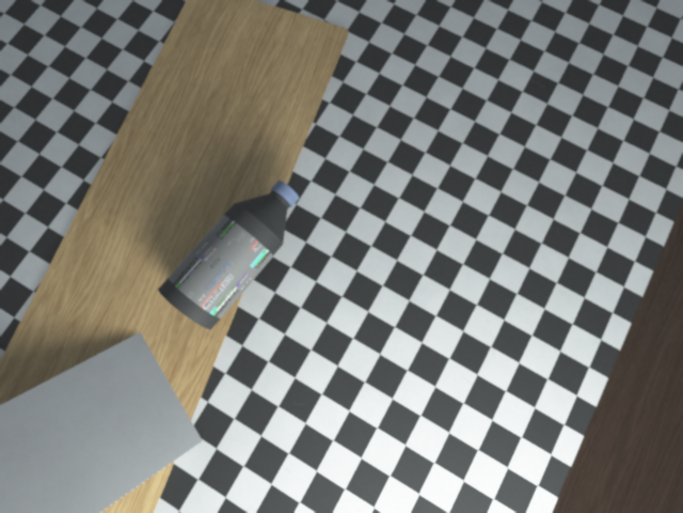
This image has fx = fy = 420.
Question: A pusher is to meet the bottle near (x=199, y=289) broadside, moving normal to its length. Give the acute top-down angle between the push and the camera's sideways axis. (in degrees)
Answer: approximately 38 deg

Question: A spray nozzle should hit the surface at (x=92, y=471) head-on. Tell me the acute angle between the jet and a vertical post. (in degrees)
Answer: approximately 21 deg

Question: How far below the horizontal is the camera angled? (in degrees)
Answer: approximately 77 deg

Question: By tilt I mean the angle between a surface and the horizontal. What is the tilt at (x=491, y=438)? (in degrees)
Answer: approximately 0 deg

